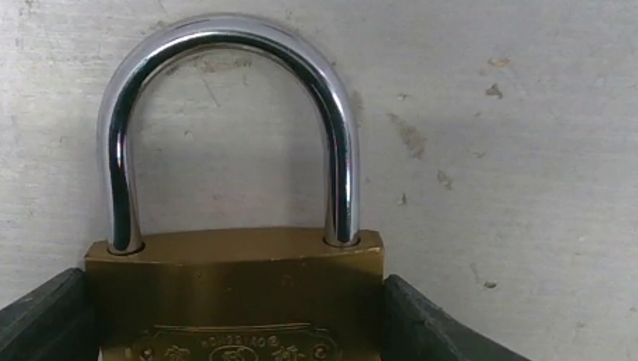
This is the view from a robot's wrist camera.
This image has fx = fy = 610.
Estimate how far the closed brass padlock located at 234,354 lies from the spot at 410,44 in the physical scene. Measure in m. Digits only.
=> 0.079
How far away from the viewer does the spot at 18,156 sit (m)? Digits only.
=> 0.131
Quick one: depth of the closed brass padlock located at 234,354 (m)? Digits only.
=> 0.136
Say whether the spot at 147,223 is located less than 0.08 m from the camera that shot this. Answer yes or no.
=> no
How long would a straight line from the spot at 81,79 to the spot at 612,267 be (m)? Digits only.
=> 0.136
